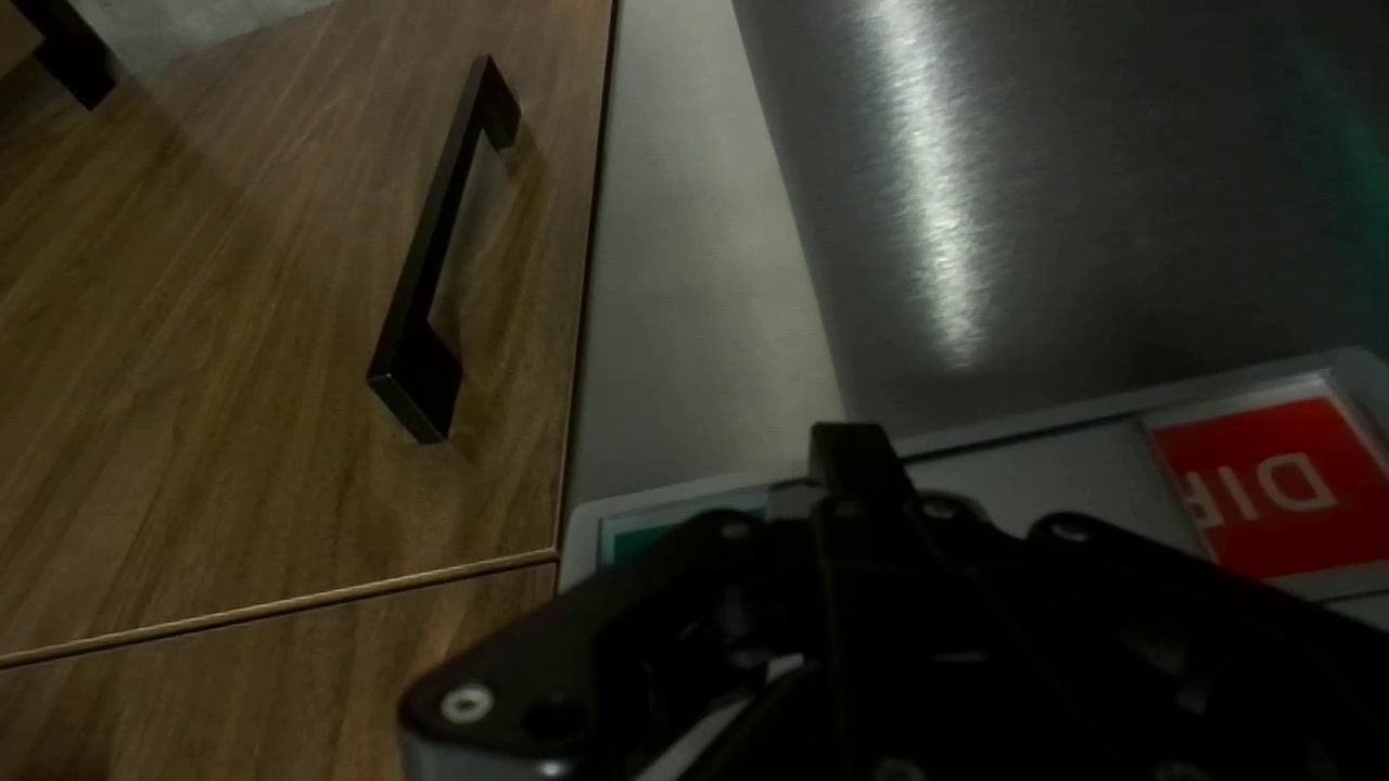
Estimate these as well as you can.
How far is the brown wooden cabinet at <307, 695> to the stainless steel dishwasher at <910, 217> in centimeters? 22.1
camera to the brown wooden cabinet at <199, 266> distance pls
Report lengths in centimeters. 41.5
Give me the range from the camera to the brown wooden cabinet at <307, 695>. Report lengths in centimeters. 21.8
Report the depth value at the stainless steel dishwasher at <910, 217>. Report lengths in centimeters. 24.4
